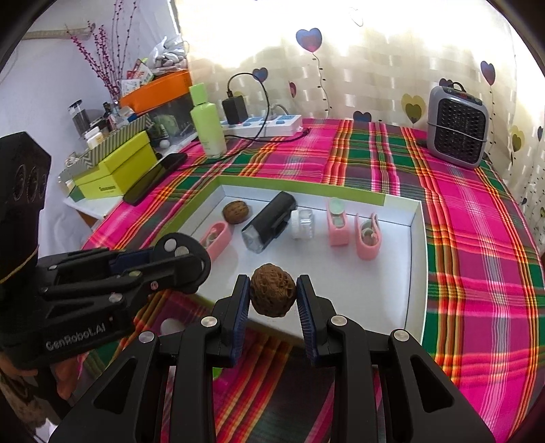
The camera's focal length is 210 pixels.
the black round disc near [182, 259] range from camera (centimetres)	12.6
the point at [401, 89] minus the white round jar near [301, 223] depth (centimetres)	15.1
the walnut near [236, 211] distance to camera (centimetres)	22.3
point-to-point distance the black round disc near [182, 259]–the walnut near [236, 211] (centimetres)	10.7
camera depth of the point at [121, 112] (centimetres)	48.1
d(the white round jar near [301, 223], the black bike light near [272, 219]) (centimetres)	2.8
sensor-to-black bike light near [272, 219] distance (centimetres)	19.8
